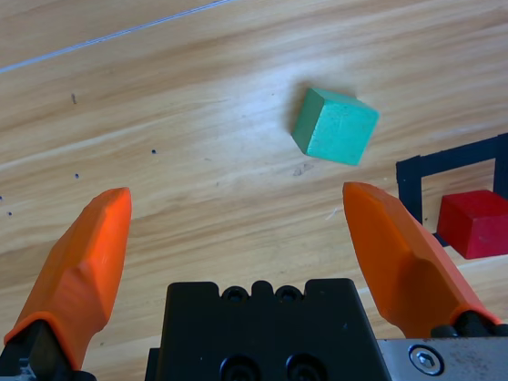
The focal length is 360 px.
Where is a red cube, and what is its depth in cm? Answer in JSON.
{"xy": [472, 223], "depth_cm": 27.7}
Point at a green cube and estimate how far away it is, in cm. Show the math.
Position in the image: (335, 126)
Opposite edges: (300, 115), (368, 140)
Apparent size = √((368 - 300)² + (140 - 115)²) = 72 px
True size ≈ 5.1 cm
Depth = focal length × true size / apparent size = 360 × 5.1 / 72 = 25.5 cm
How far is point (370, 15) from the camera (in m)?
0.247
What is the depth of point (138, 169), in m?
0.291
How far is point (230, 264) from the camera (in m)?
0.335
